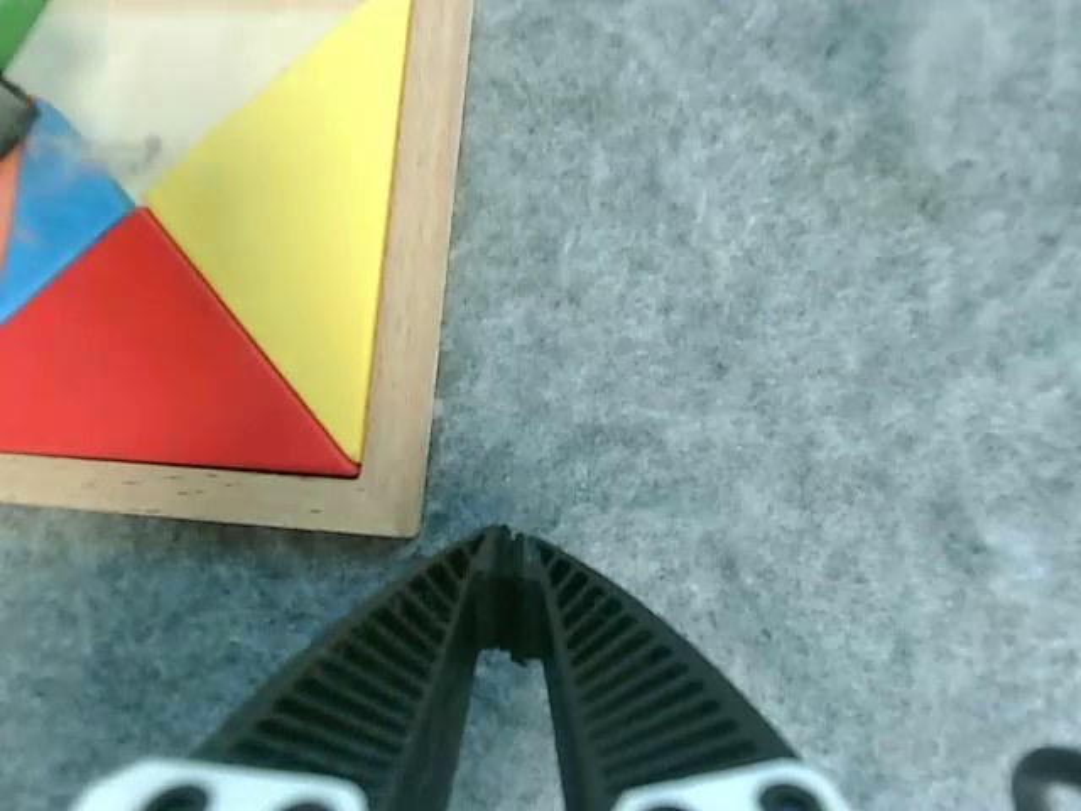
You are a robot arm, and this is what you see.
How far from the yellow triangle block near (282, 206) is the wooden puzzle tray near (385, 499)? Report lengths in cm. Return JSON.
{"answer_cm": 5.8}

